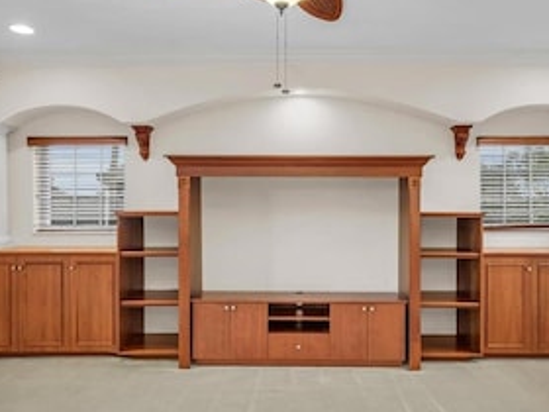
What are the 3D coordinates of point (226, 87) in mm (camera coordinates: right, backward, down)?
(-444, -4651, -1151)

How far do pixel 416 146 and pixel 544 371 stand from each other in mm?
2393

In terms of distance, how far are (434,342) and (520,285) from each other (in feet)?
3.27

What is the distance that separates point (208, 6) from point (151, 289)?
9.51 ft

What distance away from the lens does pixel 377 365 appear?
4.26 metres

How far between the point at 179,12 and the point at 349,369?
10.8 feet

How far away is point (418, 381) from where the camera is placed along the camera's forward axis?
3.87 m

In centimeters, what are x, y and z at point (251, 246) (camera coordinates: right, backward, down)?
(-21, -500, 42)

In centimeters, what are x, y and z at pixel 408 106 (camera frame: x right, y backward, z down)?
(134, -461, -97)

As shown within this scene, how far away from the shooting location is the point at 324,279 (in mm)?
4938

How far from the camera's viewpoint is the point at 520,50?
4394 mm

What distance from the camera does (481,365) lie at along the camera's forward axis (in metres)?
4.20

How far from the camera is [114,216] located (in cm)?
518

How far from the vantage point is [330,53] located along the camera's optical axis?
4.53m

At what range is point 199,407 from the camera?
11.3 feet

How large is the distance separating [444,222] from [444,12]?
2.12 m

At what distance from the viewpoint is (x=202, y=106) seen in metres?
4.89

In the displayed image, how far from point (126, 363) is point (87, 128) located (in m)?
2.47
